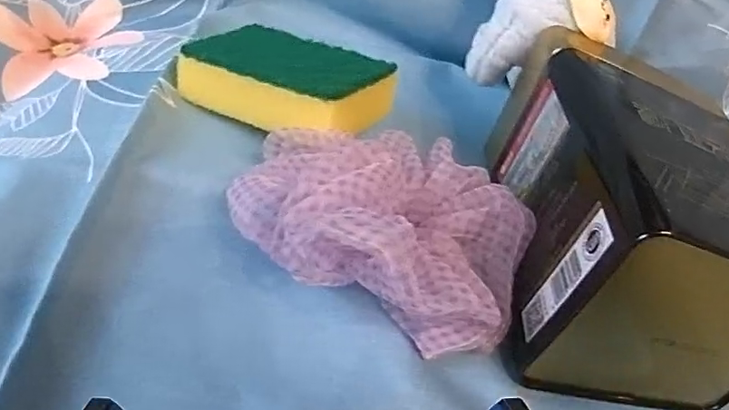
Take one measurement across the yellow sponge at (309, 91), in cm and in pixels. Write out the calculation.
Actual span ≈ 10.4 cm
Endpoints: (179, 53), (387, 114)
Apparent span = √((387 − 179)² + (114 − 53)²) = 217 px
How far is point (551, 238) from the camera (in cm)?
19.4
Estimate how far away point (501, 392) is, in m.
0.20
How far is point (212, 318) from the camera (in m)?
0.19
